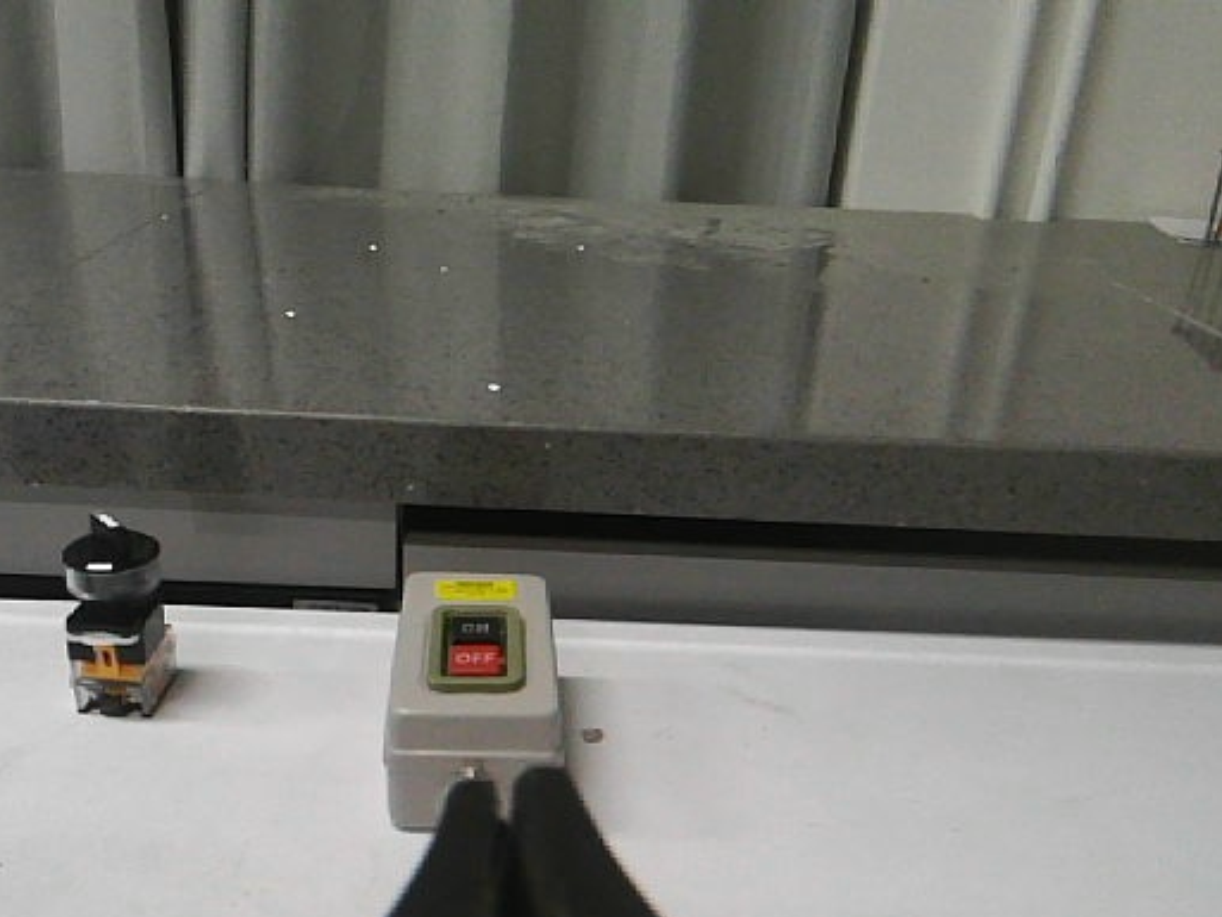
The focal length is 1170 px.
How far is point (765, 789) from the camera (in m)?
0.43
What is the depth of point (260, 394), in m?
0.52
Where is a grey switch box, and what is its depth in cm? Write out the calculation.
Position in the image: (472, 713)
Opposite edges: (389, 700), (558, 700)
Size in the image = 558 - 389 = 169 px
True size: about 5.6 cm
Distance = focal length * true size / size in the image = 1170 * 5.6 / 169 = 38.8 cm
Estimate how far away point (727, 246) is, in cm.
89.3
